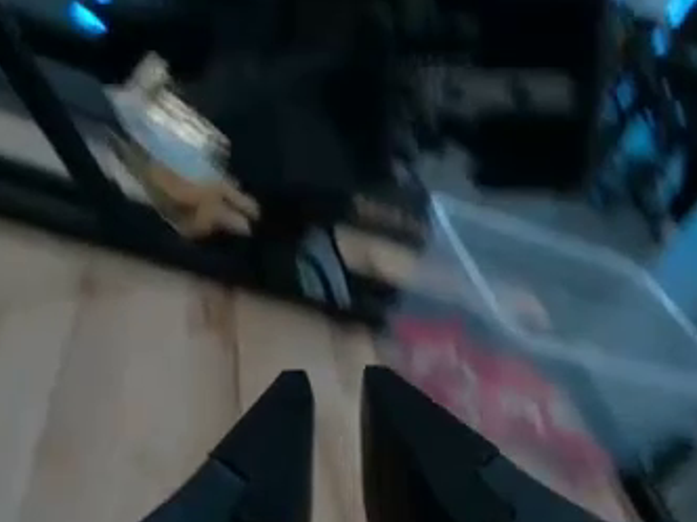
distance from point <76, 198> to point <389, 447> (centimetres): 57.3
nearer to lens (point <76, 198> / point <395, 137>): point <395, 137>
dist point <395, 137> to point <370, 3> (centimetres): 4.1
